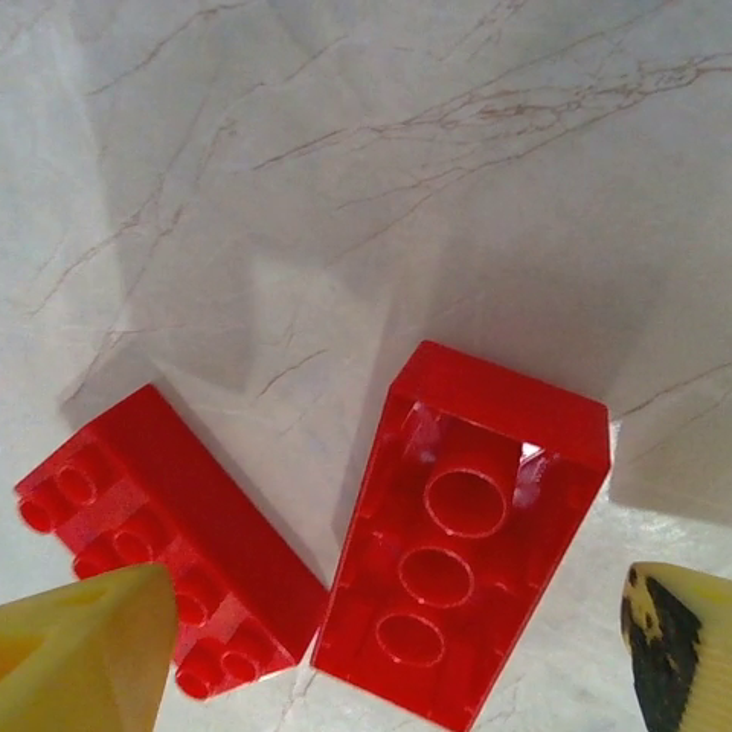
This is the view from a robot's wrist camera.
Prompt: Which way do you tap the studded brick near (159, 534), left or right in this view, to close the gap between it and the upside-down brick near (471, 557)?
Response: right

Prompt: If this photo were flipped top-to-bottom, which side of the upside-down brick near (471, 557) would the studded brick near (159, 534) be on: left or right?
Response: left

